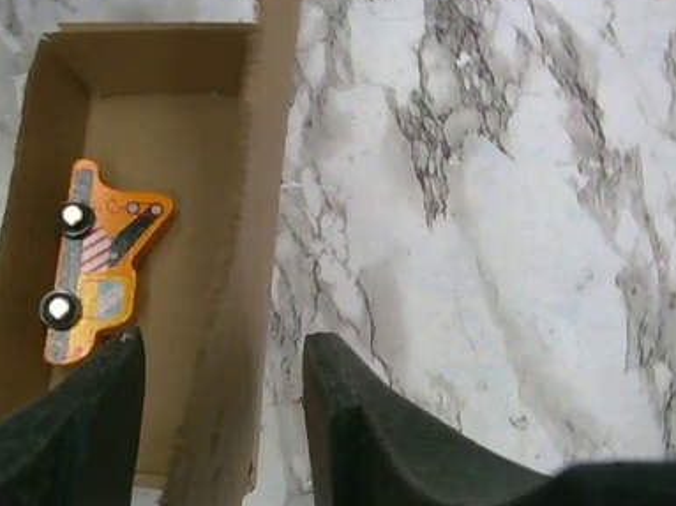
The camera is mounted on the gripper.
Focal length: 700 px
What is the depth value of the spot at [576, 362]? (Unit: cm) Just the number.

35.3

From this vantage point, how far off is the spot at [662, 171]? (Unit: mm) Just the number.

384

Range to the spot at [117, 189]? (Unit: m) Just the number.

0.292

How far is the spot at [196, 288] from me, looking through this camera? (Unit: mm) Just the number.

309

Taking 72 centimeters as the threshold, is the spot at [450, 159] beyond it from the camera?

no

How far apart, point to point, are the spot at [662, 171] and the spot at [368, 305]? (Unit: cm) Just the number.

17.6

